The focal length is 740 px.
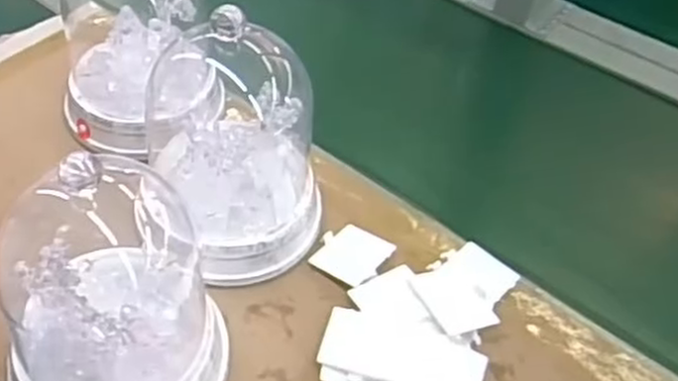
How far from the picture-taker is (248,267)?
22.84 inches

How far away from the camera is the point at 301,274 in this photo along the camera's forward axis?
0.606 m

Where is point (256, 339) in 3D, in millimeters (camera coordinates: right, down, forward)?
(-64, 110, 559)

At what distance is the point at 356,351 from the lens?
547mm

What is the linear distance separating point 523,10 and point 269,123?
1.410ft

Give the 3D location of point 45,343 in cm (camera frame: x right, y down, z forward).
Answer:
(-19.4, 10.1, 47.5)

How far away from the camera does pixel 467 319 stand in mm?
579

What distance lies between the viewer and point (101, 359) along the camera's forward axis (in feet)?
1.590

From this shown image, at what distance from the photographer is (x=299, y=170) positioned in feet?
1.937

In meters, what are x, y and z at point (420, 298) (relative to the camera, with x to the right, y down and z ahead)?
(0.058, 0.079, 0.579)

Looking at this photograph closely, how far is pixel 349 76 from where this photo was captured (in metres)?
1.121

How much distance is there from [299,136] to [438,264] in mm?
153

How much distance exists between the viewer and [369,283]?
0.593 m

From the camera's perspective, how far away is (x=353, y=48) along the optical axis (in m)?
1.090
